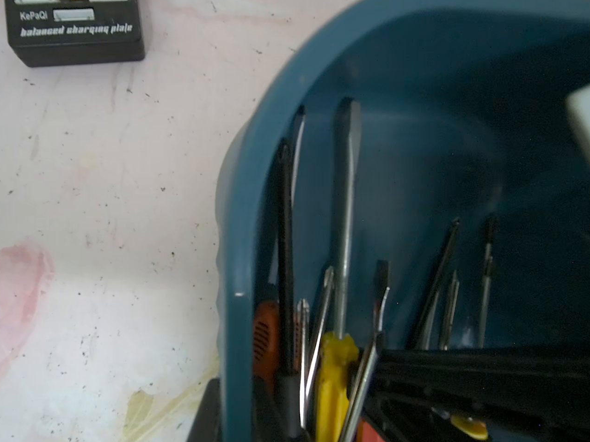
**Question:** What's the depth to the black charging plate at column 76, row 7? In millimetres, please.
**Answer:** 150 millimetres

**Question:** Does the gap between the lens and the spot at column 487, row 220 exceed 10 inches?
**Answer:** No

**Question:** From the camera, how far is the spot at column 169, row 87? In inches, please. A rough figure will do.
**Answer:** 7 inches

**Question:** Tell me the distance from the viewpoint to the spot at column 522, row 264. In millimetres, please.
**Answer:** 174 millimetres

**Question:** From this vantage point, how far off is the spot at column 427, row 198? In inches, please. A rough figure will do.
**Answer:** 7 inches

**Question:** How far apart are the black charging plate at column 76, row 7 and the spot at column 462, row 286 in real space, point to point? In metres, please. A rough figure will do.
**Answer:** 0.25 metres

